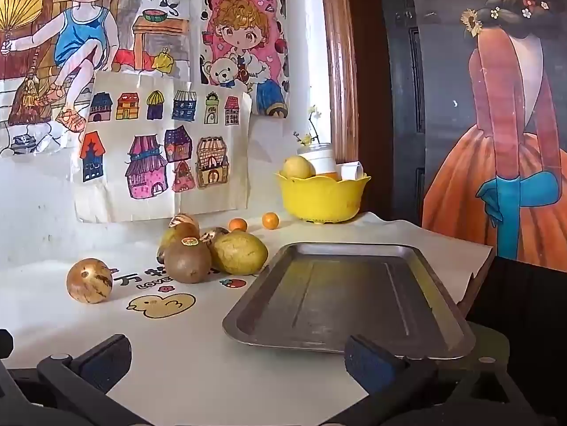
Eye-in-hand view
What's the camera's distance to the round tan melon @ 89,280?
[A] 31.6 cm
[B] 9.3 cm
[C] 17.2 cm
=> A
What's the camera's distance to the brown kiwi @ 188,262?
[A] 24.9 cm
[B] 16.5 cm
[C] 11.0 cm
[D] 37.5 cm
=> D
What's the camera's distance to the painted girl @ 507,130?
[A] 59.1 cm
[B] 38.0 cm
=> A
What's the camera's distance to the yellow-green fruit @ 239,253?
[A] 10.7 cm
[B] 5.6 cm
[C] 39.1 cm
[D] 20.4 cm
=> C
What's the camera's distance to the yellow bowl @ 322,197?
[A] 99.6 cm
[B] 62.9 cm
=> B
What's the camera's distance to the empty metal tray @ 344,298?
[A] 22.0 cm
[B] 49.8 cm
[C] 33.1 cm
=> C
